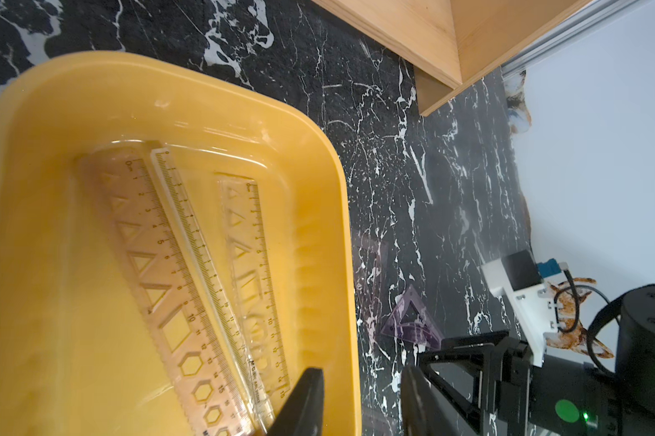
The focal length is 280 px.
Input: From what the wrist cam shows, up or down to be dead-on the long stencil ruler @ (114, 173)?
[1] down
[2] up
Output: 2
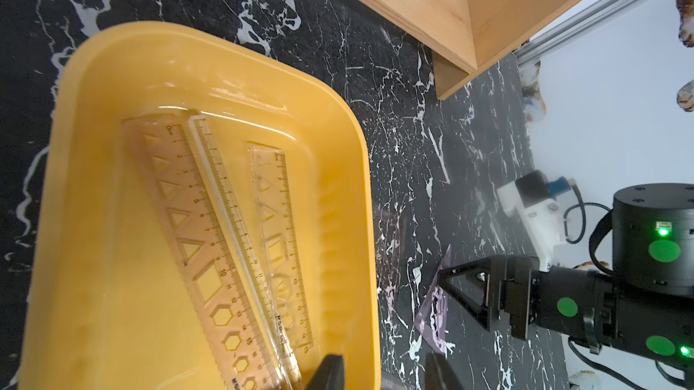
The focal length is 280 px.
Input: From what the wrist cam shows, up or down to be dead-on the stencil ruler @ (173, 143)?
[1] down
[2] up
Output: 2
